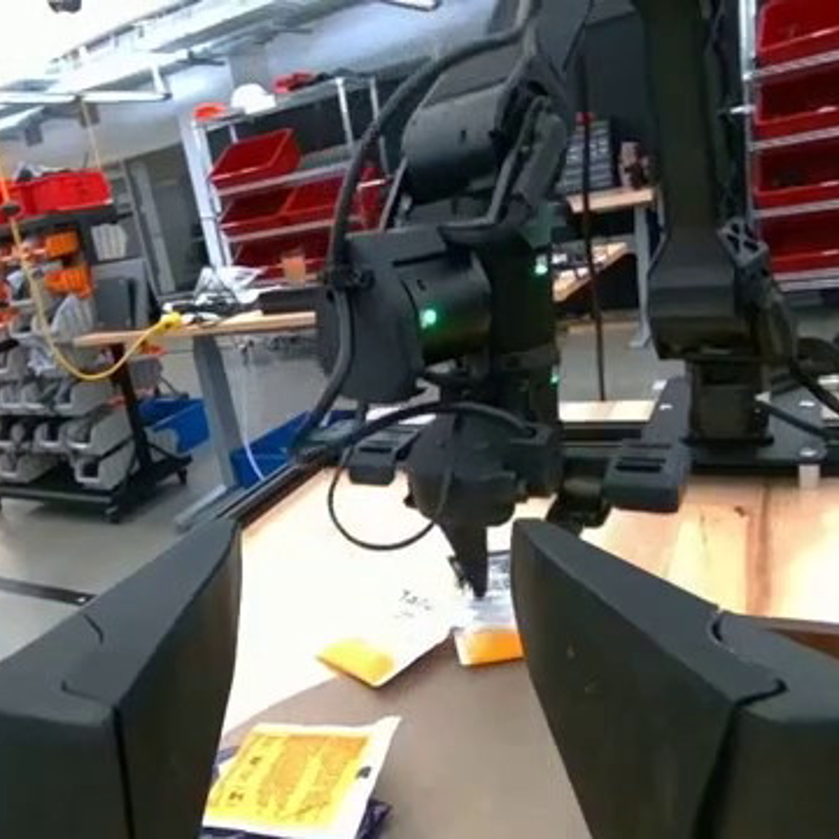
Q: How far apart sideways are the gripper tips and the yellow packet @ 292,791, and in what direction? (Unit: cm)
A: Roughly 1.9 cm left for the yellow packet @ 292,791.
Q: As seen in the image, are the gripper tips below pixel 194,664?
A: Nope.
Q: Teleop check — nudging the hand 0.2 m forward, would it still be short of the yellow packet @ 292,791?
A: nope
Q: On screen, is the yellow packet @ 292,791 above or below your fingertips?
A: In the image, the yellow packet @ 292,791 is below the fingertips.
